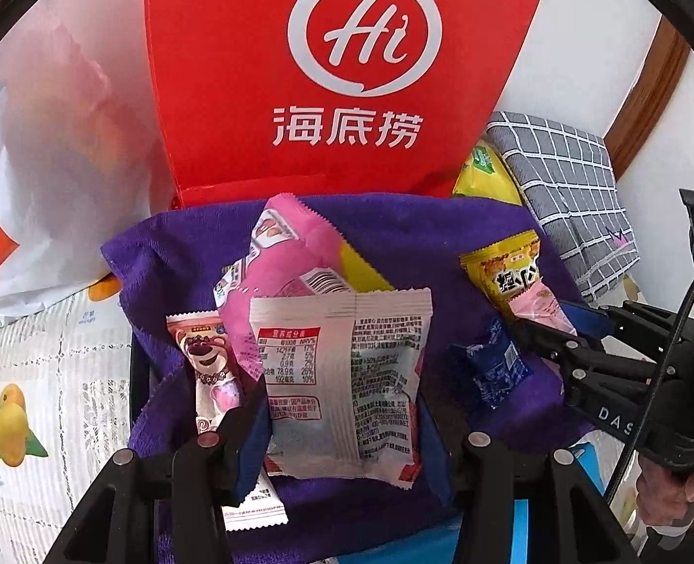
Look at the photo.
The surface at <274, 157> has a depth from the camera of 17.6 centimeters.
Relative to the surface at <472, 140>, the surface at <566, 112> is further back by 11.4 centimeters.
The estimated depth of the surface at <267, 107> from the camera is 14.5 centimeters.
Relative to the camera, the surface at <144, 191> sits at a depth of 17.2 centimeters.
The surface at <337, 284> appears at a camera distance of 12.0 centimeters.
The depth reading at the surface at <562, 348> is 13.0 centimeters.
